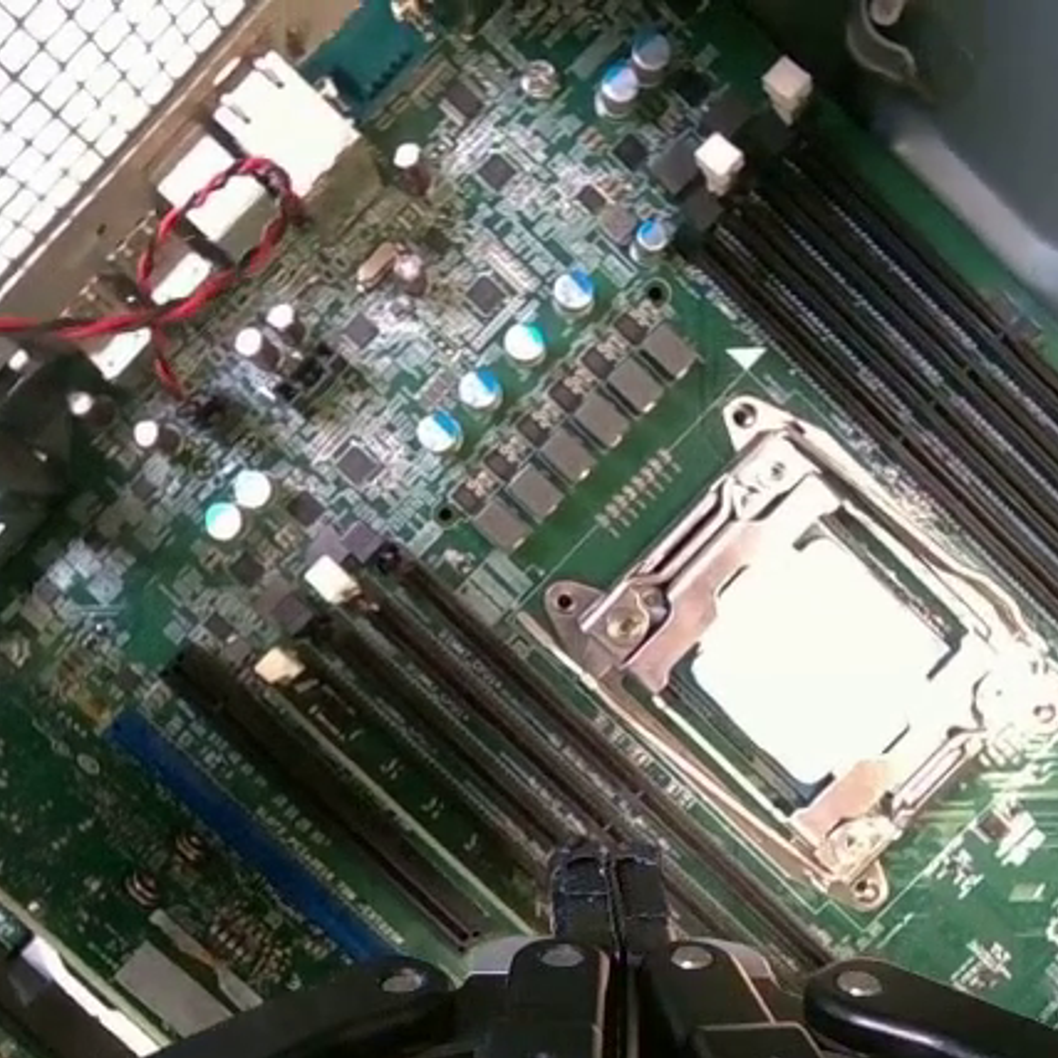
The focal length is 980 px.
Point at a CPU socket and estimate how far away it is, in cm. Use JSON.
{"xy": [816, 662], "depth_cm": 21.1}
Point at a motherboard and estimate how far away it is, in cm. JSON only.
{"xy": [546, 521], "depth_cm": 21.6}
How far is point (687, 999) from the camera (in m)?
0.103
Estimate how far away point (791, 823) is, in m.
0.215
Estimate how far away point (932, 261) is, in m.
0.211
